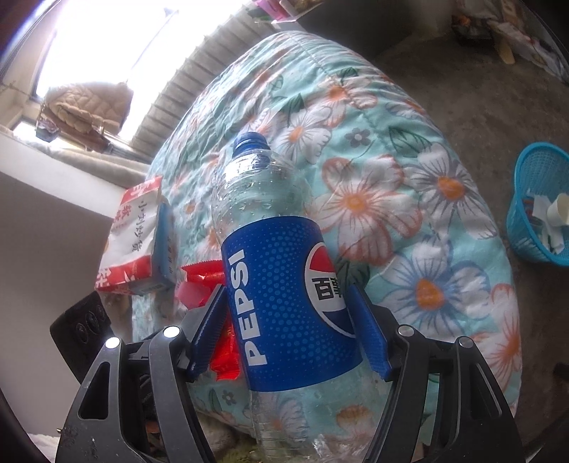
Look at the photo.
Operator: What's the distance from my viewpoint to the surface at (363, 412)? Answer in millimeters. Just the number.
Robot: 94
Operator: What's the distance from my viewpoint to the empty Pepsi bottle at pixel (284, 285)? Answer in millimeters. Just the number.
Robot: 89
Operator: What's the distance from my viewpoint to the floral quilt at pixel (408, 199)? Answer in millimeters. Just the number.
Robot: 109
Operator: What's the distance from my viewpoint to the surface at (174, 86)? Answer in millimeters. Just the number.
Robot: 1574
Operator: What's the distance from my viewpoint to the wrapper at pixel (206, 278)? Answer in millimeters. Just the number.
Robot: 171
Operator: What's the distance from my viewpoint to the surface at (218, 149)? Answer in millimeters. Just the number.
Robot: 270
